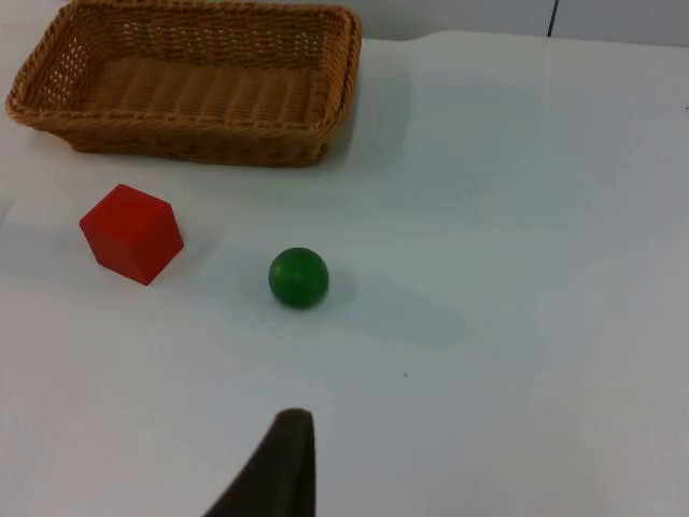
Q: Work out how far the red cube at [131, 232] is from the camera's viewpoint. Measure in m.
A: 0.471 m.
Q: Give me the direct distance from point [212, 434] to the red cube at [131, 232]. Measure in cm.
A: 15.7 cm.
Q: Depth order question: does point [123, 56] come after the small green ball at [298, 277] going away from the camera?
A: Yep.
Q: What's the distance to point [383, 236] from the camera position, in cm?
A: 53.0 cm.
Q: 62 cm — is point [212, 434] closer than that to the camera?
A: Yep.
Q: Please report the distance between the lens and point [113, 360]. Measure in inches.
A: 18.2 in.
